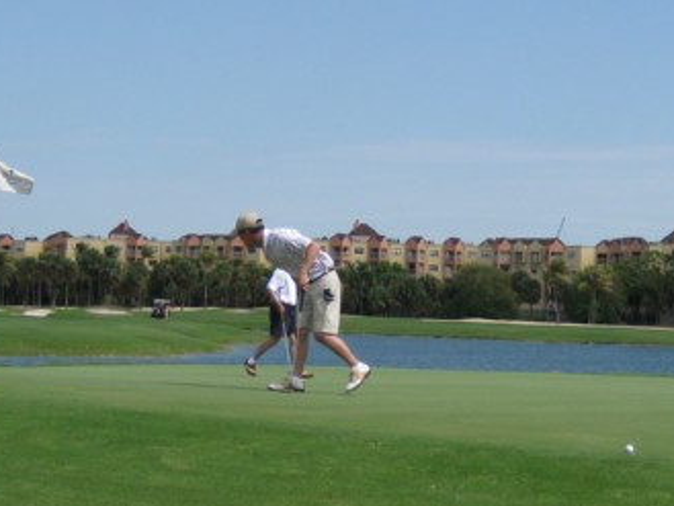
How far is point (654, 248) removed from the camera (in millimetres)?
55449

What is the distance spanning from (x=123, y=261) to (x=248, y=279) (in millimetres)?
9158

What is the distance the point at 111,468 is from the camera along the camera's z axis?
1139 centimetres

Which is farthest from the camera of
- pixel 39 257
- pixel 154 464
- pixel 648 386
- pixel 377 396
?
pixel 39 257

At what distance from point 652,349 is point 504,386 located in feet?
194

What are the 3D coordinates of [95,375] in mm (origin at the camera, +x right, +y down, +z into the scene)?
(-3035, 1544, 17938)

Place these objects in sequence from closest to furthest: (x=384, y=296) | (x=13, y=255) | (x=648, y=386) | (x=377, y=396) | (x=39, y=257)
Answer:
(x=377, y=396) → (x=648, y=386) → (x=384, y=296) → (x=39, y=257) → (x=13, y=255)

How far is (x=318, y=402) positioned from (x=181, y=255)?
1355 cm

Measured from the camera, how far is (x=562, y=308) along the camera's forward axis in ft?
161

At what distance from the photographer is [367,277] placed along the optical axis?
88.9 ft

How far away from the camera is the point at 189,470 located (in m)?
11.4

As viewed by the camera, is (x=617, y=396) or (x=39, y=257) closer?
(x=617, y=396)

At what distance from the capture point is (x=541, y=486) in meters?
11.4

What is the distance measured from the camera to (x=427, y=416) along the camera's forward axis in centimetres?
1379

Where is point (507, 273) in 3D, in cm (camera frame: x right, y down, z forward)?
(409, 49, 3401)

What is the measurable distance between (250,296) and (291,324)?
16.1 metres

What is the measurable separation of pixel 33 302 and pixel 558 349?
28967 mm

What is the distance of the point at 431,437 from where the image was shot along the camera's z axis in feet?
41.0

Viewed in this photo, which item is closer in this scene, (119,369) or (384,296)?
(119,369)

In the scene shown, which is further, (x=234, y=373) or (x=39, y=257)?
(x=39, y=257)

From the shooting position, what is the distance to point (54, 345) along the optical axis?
5670 centimetres

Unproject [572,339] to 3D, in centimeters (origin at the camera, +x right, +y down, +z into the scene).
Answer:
(1168, 427, 7020)

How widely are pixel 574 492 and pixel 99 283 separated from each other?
4332 centimetres
